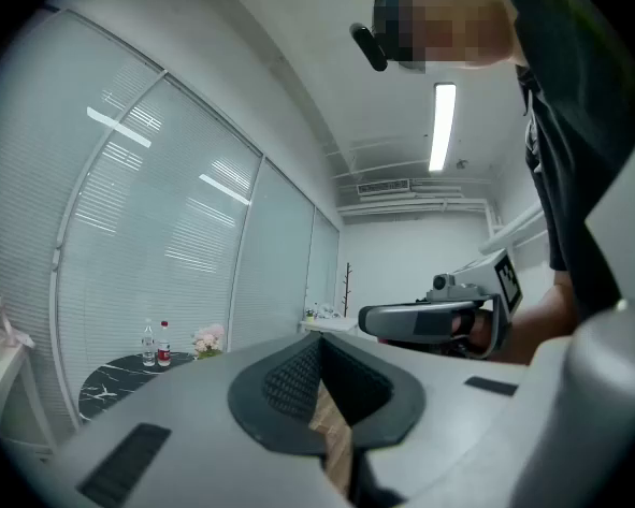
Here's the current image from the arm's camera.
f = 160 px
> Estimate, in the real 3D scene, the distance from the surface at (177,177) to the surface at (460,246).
The distance is about 3.90 m.
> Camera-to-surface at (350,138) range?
Estimated at 2.17 m.
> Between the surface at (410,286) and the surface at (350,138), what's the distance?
Estimated: 2.68 m.
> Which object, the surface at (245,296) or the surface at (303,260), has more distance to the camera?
The more distant is the surface at (303,260).
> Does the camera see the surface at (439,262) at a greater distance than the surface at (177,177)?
yes
